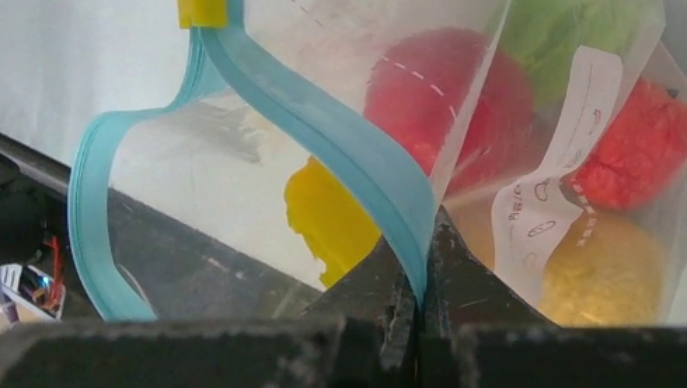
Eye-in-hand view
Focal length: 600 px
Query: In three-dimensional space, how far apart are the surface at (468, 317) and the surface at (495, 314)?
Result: 0.4 centimeters
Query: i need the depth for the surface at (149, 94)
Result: 50.5 centimeters
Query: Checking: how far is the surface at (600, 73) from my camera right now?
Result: 26.0 centimeters
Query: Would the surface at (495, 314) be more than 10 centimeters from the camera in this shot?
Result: no
